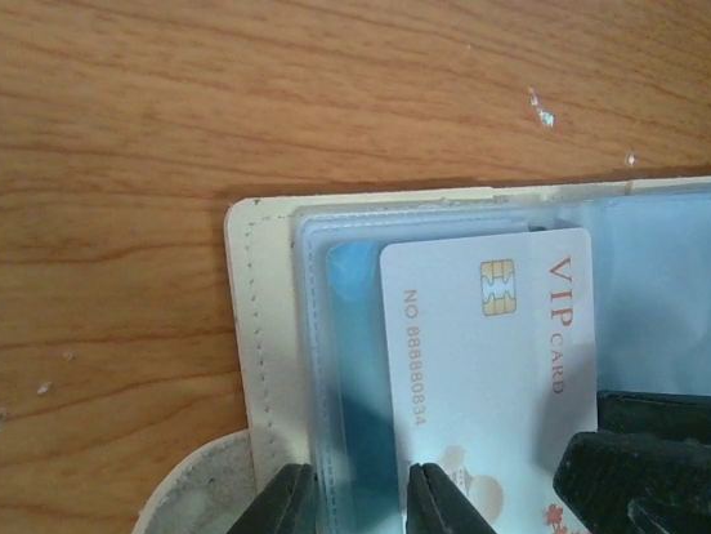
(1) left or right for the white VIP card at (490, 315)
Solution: right
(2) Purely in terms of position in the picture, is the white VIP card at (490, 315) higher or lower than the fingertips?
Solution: higher
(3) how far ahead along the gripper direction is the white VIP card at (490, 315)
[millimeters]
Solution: 24 millimeters
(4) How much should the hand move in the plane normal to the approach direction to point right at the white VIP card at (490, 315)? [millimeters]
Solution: 27 millimeters right, 26 millimeters up
